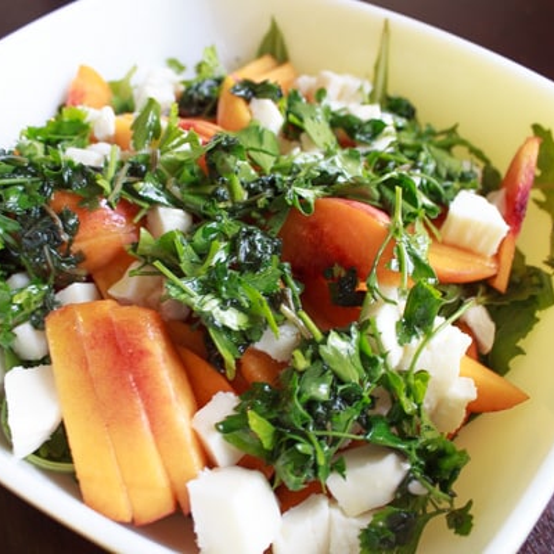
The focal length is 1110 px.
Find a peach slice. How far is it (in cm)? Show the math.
Location: (85, 421)
Edges: (54, 310), (112, 518)
Span in the image = √((112 − 54)² + (518 − 310)²) = 216 px
Physical span ≈ 5.8 cm
Depth = focal length × physical span / span in the image = 1110 × 5.8 / 216 = 29.8 cm
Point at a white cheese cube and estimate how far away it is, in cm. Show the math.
Location: (442, 374)
Edges: (436, 319), (449, 431)
Span in the image = √((449 − 436)² + (431 − 319)²) = 113 px
Physical span ≈ 3.2 cm
Depth = focal length × physical span / span in the image = 1110 × 3.2 / 113 = 31.4 cm
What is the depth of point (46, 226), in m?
0.333
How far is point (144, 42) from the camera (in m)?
0.437
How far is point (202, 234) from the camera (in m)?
0.326
